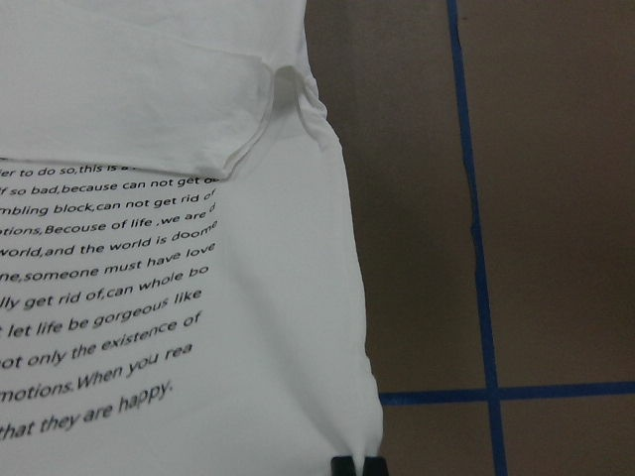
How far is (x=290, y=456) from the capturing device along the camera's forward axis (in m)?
0.212

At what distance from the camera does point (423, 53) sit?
45.4 centimetres

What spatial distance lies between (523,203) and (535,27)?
7.47 inches

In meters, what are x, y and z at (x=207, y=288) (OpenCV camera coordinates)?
(-0.072, 0.034, 0.300)

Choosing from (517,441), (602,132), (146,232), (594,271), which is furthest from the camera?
(602,132)

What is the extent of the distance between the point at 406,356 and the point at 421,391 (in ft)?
0.099

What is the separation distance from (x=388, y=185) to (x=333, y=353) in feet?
0.717

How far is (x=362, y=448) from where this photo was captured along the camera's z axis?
0.187 metres

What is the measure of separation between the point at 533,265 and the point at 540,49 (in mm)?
221

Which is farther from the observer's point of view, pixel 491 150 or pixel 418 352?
pixel 491 150

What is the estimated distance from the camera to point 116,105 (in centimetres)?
36.5

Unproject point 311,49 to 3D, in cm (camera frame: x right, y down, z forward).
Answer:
(-0.8, -18.4, 45.1)

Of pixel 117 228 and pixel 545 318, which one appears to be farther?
pixel 545 318

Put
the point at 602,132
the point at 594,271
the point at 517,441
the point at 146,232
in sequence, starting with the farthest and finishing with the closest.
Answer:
the point at 602,132 → the point at 594,271 → the point at 517,441 → the point at 146,232

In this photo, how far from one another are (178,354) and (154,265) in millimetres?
66

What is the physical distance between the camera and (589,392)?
385 mm

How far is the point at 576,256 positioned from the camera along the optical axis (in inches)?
16.16

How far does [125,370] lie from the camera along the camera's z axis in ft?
0.929

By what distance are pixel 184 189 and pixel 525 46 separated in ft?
1.191

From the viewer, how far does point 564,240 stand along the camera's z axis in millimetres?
413

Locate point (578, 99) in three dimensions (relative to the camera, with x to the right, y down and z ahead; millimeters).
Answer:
(254, -134, 446)

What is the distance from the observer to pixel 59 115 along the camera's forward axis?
35.5 cm

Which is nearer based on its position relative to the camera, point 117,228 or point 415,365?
point 117,228
